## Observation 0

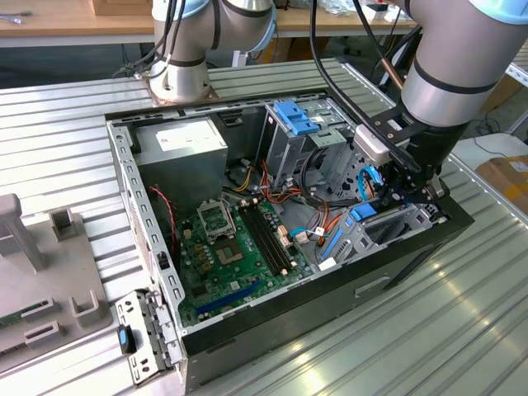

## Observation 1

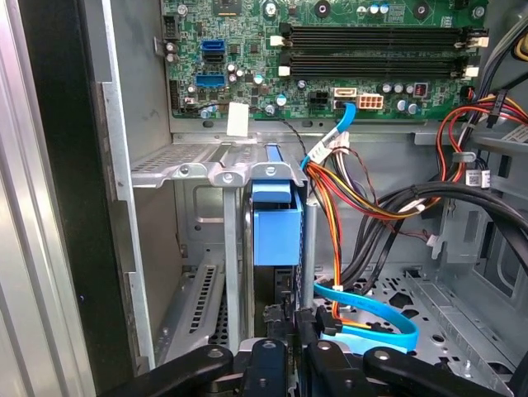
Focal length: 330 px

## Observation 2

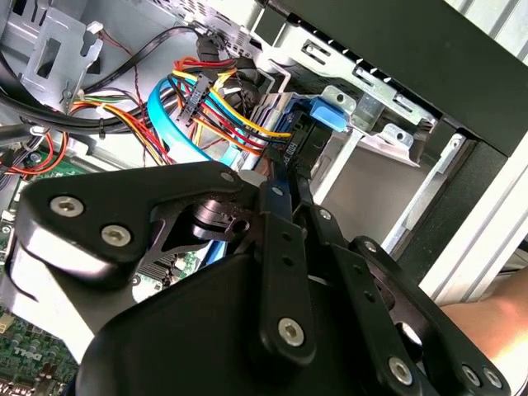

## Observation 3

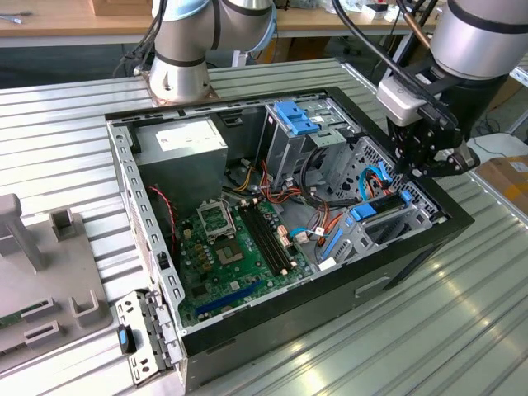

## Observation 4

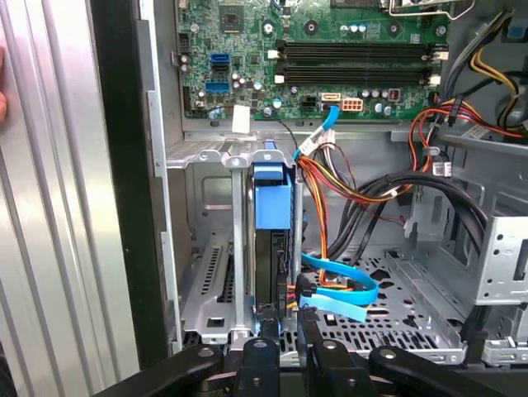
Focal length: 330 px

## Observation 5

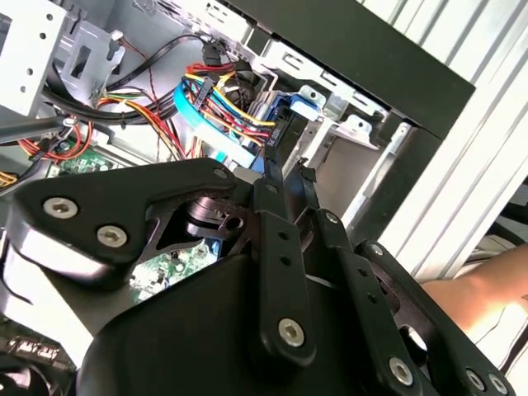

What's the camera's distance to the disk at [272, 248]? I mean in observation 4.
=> 20.9 cm
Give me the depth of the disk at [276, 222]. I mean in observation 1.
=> 14.7 cm
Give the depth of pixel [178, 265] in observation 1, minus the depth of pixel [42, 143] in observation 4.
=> -4.7 cm
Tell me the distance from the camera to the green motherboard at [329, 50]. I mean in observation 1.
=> 25.3 cm
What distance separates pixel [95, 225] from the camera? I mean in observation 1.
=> 12.8 cm
